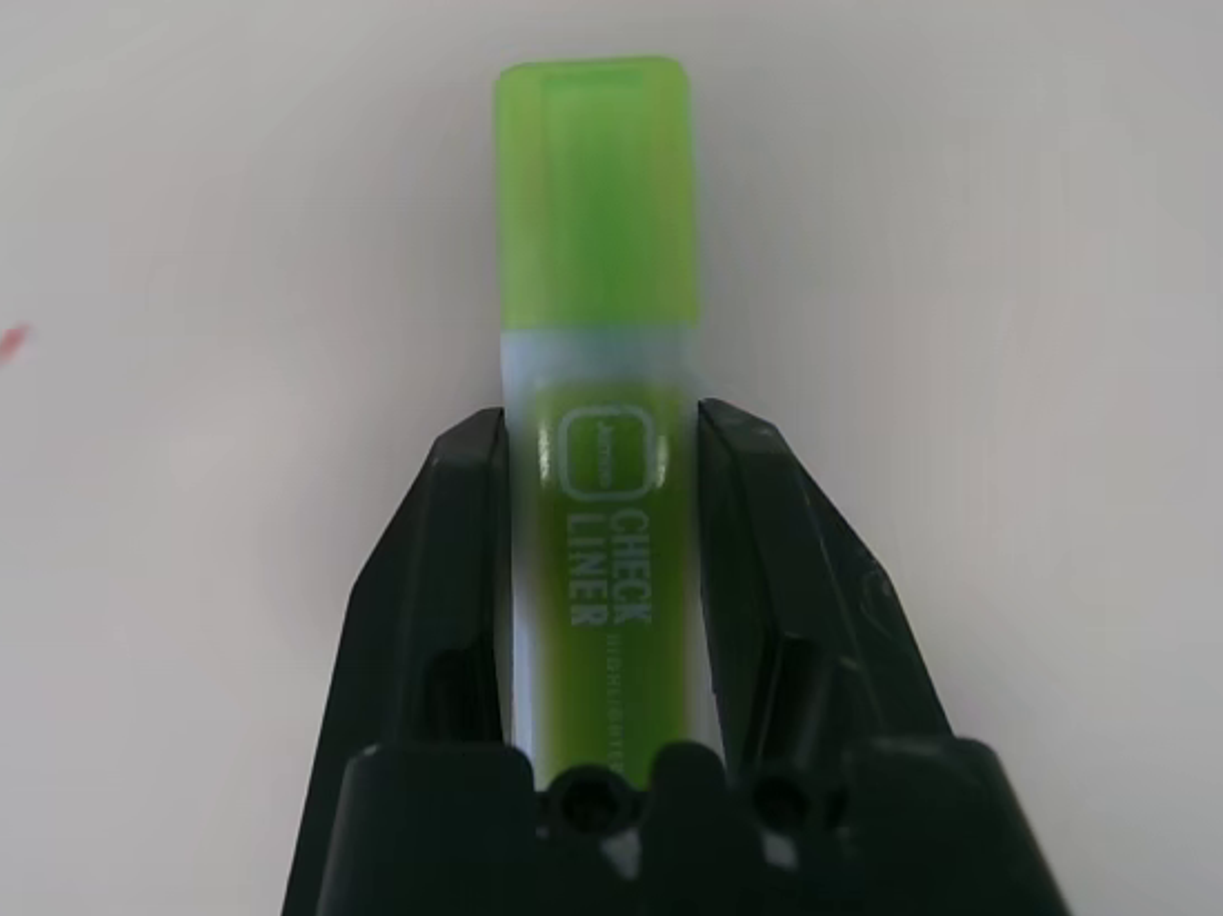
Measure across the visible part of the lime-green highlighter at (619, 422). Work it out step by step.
Physical size ≈ 2.3 cm
Edge pixels: (507, 427), (691, 420)
Size in the image = √((691 − 507)² + (427 − 420)²) = 184 px
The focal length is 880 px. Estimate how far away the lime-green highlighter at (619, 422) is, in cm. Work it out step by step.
Distance from the camera = focal length × physical size / size in the image = 880 × 2.3 / 184 = 11.0 cm
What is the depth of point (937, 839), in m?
0.058
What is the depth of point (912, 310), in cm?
13.4
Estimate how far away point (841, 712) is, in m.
0.072
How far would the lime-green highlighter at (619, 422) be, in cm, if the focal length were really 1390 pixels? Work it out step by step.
Distance from the camera = focal length × physical size / size in the image = 1390 × 2.3 / 184 = 17.4 cm
